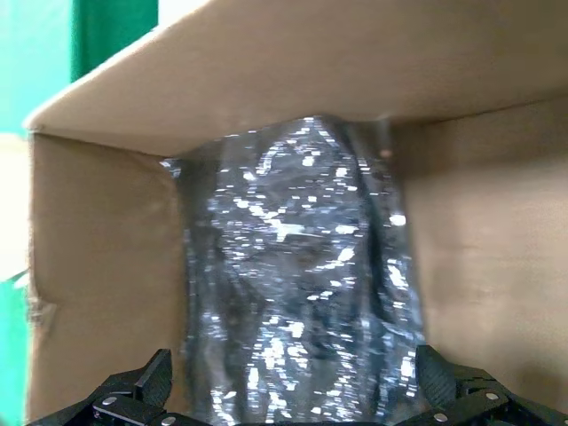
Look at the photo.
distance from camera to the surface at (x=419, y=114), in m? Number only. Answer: 0.204
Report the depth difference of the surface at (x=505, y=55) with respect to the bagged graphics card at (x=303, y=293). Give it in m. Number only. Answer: -0.068
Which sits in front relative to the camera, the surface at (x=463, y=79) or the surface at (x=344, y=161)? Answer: surface at (x=463, y=79)
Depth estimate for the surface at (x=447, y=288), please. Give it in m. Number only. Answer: 0.211
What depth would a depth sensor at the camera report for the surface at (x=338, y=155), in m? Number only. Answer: 0.205
